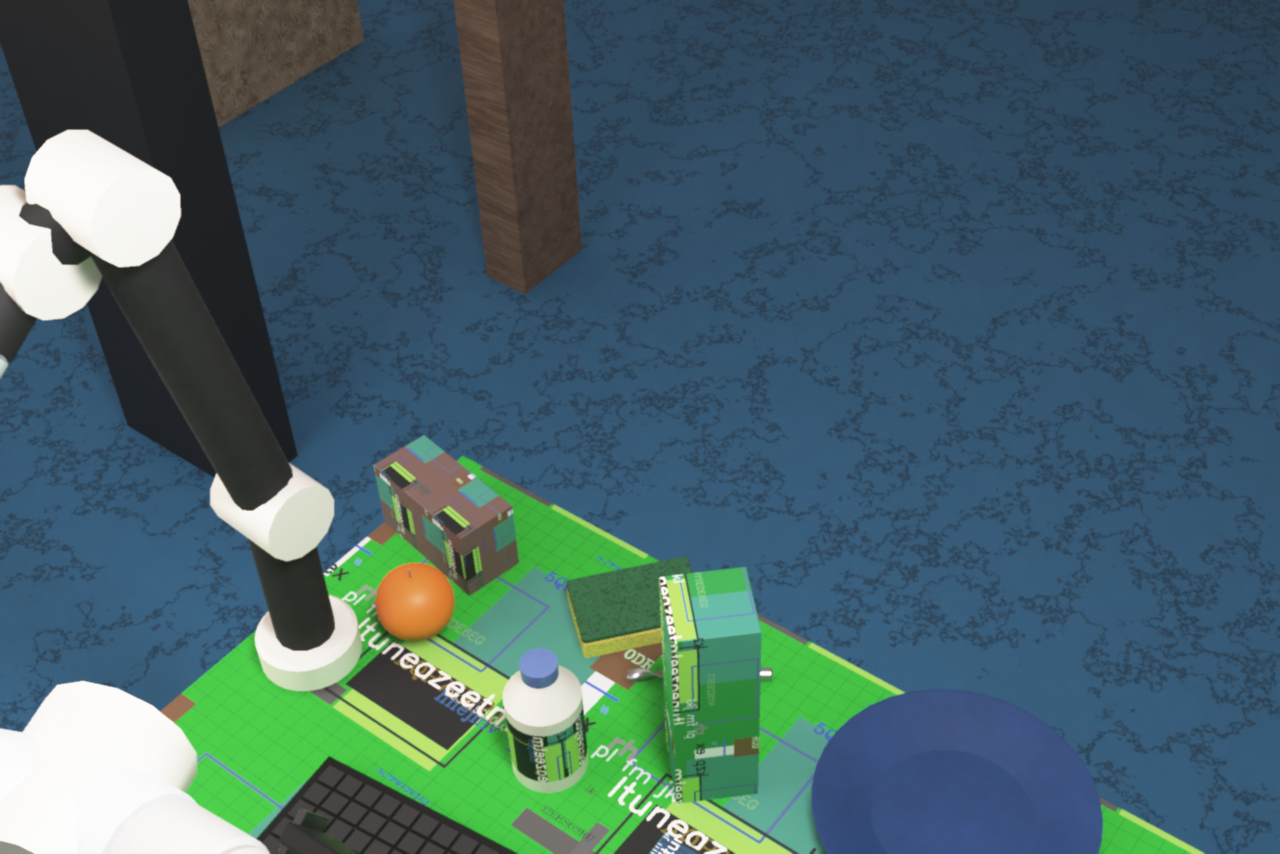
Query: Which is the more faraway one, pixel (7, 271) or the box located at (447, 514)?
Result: The box located at (447, 514), by depth.
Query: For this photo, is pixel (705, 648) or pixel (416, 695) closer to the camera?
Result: That would be pixel (705, 648).
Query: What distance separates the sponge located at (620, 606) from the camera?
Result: The depth is 1.5 m.
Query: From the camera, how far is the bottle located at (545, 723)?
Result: 1.3 m or so.
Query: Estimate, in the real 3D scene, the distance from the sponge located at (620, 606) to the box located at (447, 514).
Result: Close to 0.2 m.
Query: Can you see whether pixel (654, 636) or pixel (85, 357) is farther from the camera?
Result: Farther: pixel (85, 357)
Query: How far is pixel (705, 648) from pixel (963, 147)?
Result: Around 2.3 m, point to point.
